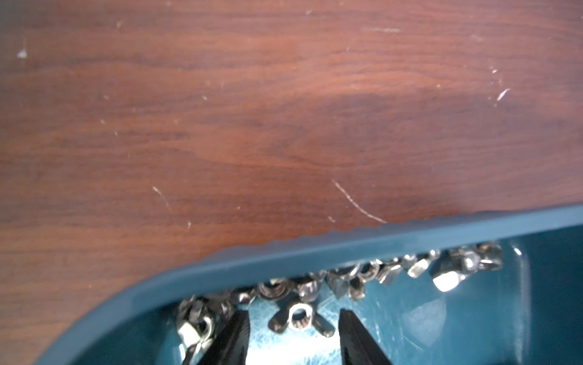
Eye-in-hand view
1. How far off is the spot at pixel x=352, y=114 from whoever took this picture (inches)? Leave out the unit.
4.6
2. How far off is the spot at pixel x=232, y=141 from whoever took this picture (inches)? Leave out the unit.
4.1
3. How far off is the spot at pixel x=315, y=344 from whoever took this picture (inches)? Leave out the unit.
4.5
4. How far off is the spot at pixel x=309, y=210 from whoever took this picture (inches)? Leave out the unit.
4.5
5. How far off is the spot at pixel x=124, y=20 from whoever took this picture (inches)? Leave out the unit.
3.7
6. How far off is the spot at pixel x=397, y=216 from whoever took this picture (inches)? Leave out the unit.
4.9
